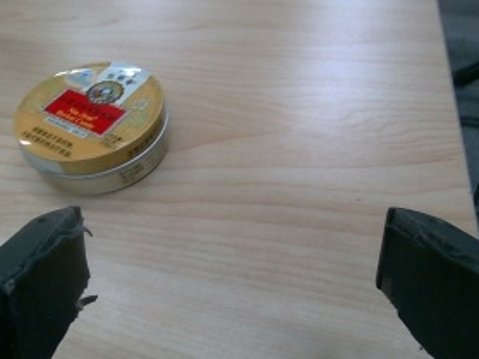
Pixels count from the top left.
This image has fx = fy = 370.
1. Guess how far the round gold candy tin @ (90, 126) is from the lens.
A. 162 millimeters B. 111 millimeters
A
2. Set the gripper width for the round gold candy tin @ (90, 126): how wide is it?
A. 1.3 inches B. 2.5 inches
B
